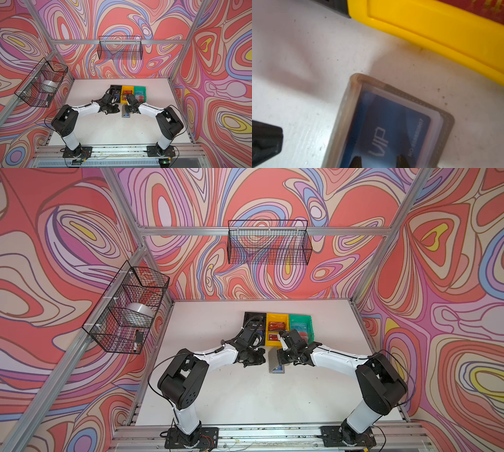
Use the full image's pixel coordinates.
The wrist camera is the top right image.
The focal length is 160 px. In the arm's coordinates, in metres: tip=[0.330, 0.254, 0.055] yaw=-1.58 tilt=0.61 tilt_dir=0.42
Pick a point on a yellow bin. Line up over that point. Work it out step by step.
Yellow bin: at (444, 36)
Where the gripper would land: (389, 145)
Error right in the picture ~ 0.039 m
Error up in the picture ~ 0.069 m
Picture right, in the arm's axes = (cos(yaw), sin(yaw)) = (cos(-1.58), sin(-1.58)) = (-0.009, -1.000)
Picture up, in the arm's axes = (-sin(yaw), cos(yaw)) = (1.000, -0.009)
Move = error right * picture right + error up * picture up = 0.039 * (-0.009, -1.000) + 0.069 * (1.000, -0.009) = (0.069, -0.040) m
Goal = tip + move = (0.330, 0.254) + (0.069, -0.040) = (0.399, 0.214) m
Distance to move = sqrt(0.069**2 + (-0.040)**2) = 0.080 m
Lined up already (within 0.02 m)? 0.080 >= 0.02, so no
